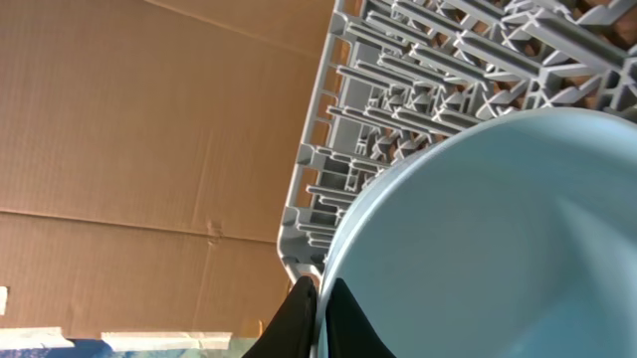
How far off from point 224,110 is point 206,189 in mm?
150

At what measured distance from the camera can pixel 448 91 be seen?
0.332 m

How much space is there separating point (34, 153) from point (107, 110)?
12.6 cm

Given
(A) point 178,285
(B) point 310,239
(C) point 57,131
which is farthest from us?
(A) point 178,285

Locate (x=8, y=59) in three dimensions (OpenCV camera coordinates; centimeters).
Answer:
(-46.1, -17.8, 47.3)

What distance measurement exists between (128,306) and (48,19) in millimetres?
492

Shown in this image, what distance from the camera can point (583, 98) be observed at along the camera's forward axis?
0.213 metres

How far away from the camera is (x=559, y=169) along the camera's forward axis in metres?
0.114

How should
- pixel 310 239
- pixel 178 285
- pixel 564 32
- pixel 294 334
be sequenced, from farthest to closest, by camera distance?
pixel 178 285
pixel 310 239
pixel 564 32
pixel 294 334

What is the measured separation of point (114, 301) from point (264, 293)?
27.4cm

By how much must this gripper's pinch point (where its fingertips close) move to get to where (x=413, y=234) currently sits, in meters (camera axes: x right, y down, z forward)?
(0.036, -0.013, 0.028)

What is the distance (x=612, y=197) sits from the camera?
0.379ft

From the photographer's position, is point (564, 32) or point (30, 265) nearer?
point (564, 32)

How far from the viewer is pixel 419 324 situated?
0.134m

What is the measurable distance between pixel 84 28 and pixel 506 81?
23.38 inches

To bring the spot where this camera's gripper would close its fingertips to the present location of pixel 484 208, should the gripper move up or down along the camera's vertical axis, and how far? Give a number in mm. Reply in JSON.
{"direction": "up", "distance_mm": 22}

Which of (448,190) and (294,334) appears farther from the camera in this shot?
(448,190)

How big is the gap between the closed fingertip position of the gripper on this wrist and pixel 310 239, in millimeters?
343

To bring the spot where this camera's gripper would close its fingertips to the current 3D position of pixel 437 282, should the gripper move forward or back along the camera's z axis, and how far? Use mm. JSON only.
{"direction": "forward", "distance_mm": 38}

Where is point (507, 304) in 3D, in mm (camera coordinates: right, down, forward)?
(80, 54, 138)

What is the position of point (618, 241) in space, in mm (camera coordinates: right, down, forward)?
(114, 24, 122)

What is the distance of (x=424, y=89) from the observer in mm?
382

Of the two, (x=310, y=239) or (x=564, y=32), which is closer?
(x=564, y=32)

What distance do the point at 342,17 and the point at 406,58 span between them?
4.50 inches

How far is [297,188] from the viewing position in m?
0.480

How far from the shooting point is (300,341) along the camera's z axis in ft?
0.201

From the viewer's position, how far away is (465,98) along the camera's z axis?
12.06 inches
